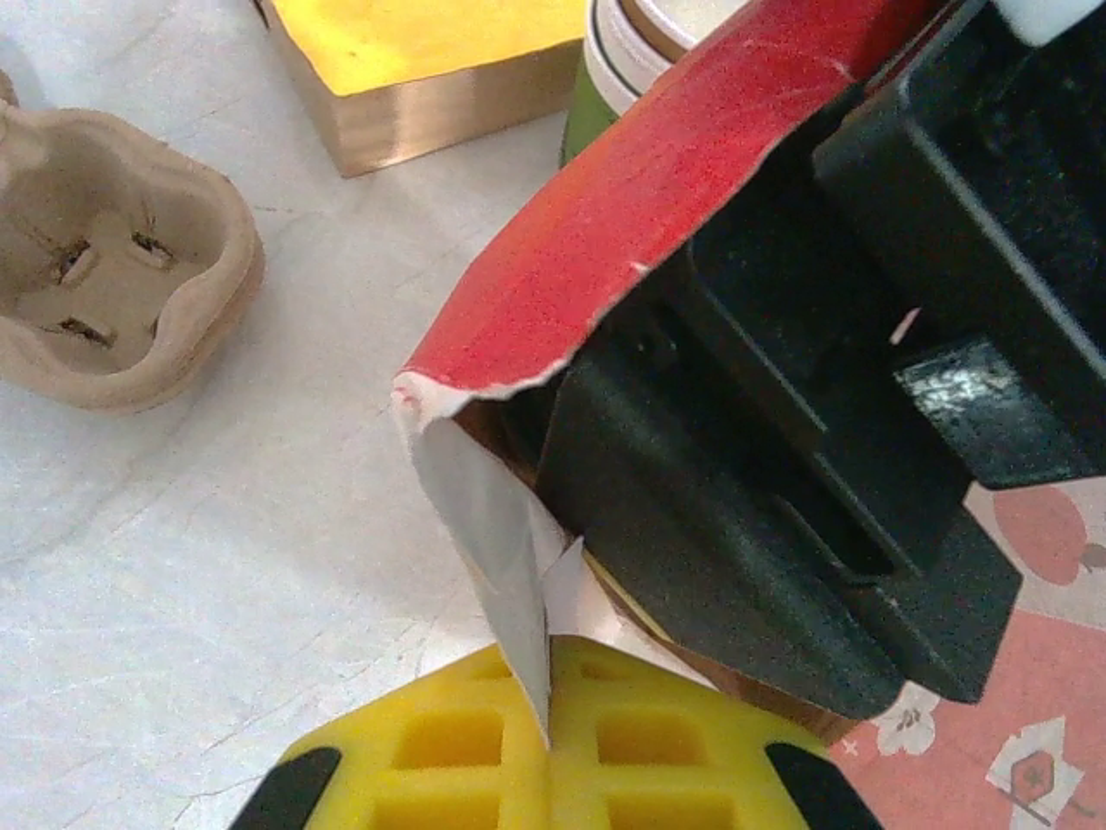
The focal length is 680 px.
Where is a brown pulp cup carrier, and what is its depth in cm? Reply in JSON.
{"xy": [114, 260], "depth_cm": 28.8}
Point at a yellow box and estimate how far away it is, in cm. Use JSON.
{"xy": [424, 61], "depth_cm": 32.5}
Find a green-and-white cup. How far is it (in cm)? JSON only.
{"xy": [602, 78], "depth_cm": 26.3}
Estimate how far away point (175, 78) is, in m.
0.334
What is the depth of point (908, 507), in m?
0.072
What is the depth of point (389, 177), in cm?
34.6
